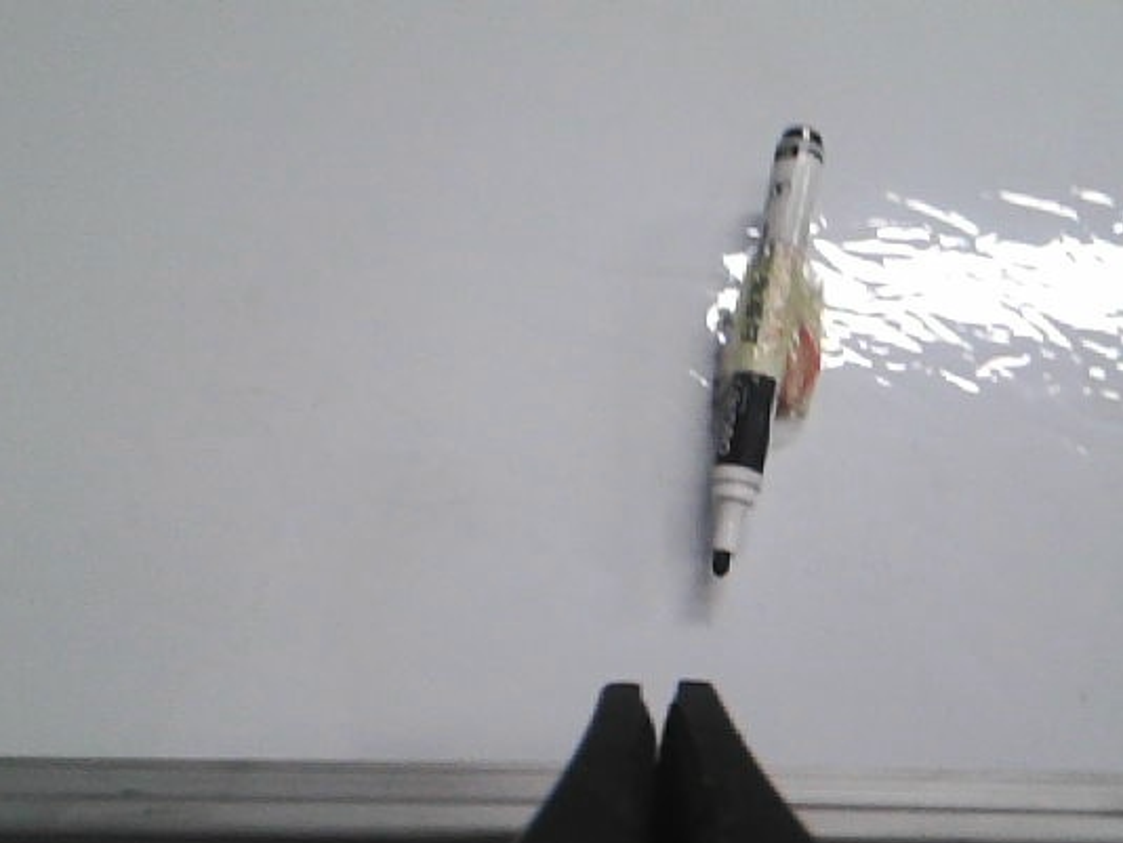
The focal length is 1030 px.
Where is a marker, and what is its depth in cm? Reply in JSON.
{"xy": [762, 345], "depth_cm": 29.7}
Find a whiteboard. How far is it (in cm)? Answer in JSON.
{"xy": [354, 282], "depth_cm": 32.8}
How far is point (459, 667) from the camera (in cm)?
29.0
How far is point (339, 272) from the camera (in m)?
0.329
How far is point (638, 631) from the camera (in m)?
0.294
